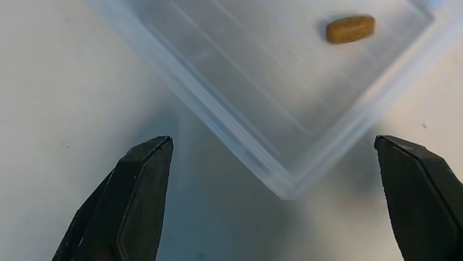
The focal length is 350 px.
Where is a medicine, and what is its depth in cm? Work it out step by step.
Position in the image: (352, 29)
Opposite edges: (322, 34), (376, 24)
Size in pixels = sqrt((376 - 322)^2 + (34 - 24)^2) = 55 px
Real size ≈ 2.2 cm
Depth = focal length * real size / size in pixels = 350 * 2.2 / 55 = 14.0 cm
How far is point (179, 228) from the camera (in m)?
0.14
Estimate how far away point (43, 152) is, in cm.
14.4
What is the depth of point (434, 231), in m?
0.09
